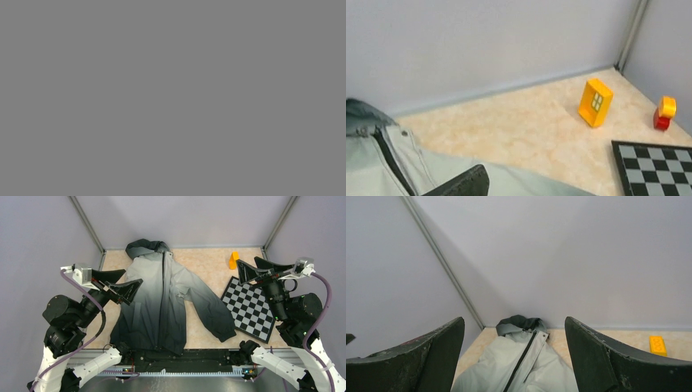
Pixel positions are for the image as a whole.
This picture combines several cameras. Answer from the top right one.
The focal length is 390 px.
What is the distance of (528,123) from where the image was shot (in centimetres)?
89.7

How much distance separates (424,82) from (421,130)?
0.104m

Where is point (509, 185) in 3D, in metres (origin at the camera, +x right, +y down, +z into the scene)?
(-0.014, 0.160, 0.712)

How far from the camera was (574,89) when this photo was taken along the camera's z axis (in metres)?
1.028

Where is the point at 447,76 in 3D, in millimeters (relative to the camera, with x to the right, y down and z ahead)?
(-150, -46, 892)

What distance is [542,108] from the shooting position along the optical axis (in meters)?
0.948

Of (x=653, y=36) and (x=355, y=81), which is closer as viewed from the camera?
(x=355, y=81)

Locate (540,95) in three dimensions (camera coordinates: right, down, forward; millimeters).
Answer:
(57, -5, 987)

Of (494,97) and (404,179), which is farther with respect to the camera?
(494,97)

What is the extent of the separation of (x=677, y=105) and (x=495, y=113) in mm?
508

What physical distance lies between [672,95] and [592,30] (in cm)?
29.0

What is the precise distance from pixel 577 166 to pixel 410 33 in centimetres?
41.7

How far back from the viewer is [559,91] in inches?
39.92

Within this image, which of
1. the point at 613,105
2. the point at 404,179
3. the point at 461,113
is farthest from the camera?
the point at 613,105

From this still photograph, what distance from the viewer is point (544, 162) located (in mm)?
808

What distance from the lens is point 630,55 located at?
115.1 centimetres

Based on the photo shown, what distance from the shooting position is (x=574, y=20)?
983 mm

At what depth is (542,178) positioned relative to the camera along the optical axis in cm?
73.8

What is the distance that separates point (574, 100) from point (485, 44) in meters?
0.264

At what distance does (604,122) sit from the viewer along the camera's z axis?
3.084 ft

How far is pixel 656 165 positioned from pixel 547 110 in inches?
11.57

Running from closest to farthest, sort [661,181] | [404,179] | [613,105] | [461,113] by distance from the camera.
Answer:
[404,179] < [661,181] < [461,113] < [613,105]

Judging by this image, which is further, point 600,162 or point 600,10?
point 600,10
